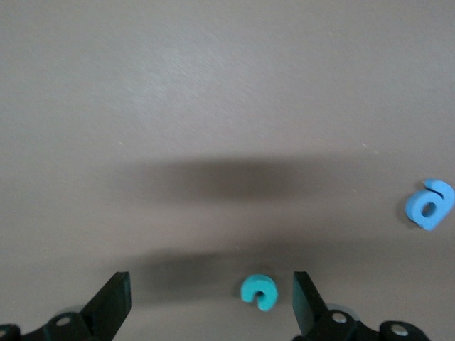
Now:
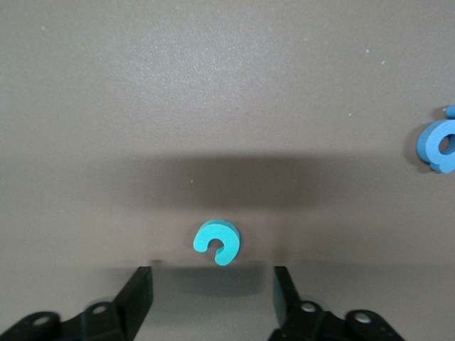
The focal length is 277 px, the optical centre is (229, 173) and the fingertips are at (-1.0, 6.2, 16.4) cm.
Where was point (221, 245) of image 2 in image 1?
[262, 294]
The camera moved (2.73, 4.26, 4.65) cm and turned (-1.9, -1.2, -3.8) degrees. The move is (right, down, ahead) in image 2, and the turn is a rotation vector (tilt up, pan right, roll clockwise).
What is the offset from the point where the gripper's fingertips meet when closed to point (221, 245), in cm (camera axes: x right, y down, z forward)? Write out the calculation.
In image 1: (262, 294)
Lens distortion: small
Without the rotation = (262, 294) rotated by (1.9, 1.2, 3.8) degrees = (260, 286)
Disparity in y = 286 - 245 = 41 px
Pixels from centre = 286 - 173 = 113 px
Depth = (focal length × move down - pixels from centre × move ahead) / disparity = (277 × 4.26 - 113 × 4.65) / 41 = (1180.02 - 525.45) / 41 = 654.57 / 41 = 16.0 cm
Right of the camera = (x - centre x) × depth / focal length = (221 - 229) × 16.0 / 277 = -0.5 cm
Down from the camera = (y - centre y) × depth / focal length = (245 - 173) × 16.0 / 277 = 4.2 cm
Offset = (right, down, depth) - fingertips = (-0.5, 4.2, 16.0) - (-1.0, 6.2, 16.4) = (0.5, -2.0, -0.4) cm
Between the fingers? no
